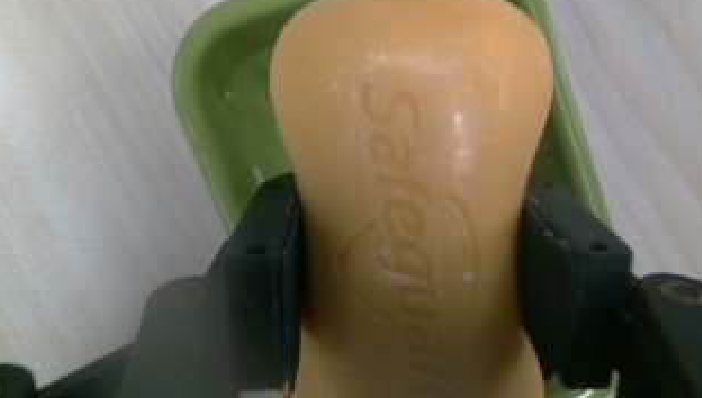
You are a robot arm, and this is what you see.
the orange soap bar at (410, 192) z-depth: 6.6 cm
closest between the spot at pixel (19, 25) and the green soap dish at (214, 104): the green soap dish at (214, 104)
front-most of the spot at pixel (196, 122), the spot at pixel (304, 176): the spot at pixel (304, 176)
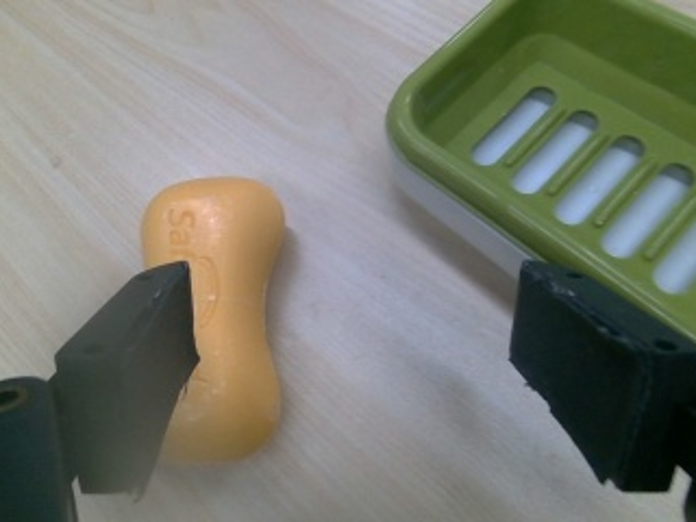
the spot at pixel (218, 425) z-depth: 12.6 cm
closest between the green dish at (616, 164) and the orange soap at (214, 316): the orange soap
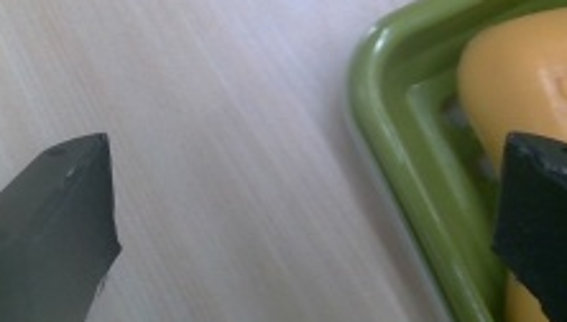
the spot at pixel (317, 259) z-depth: 17.4 cm
closest between the green soap dish at (381, 77) and the spot at pixel (141, 241): the green soap dish at (381, 77)
